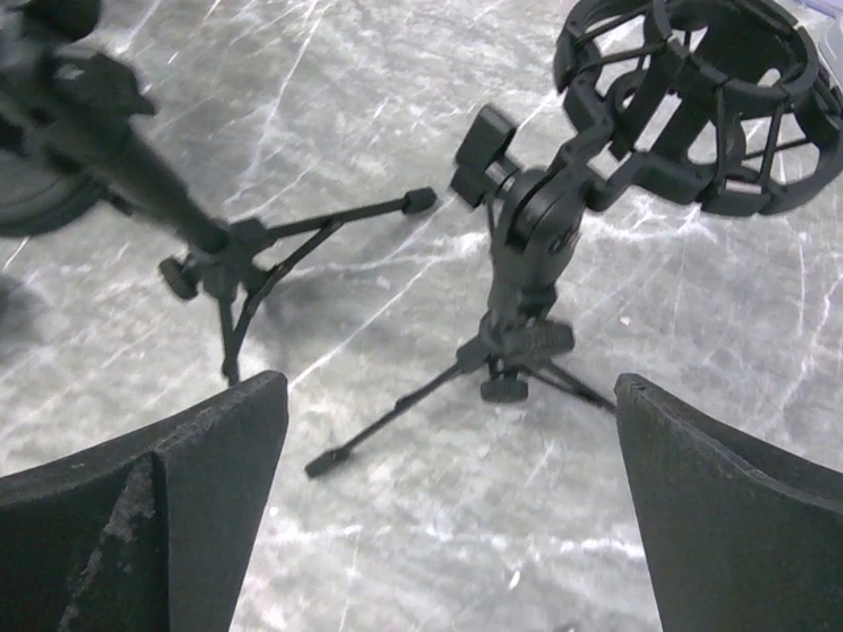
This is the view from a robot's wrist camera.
Compared with the fingertips, the shock-mount stand at pixel (705, 73) sits off to the side by 7 cm right.
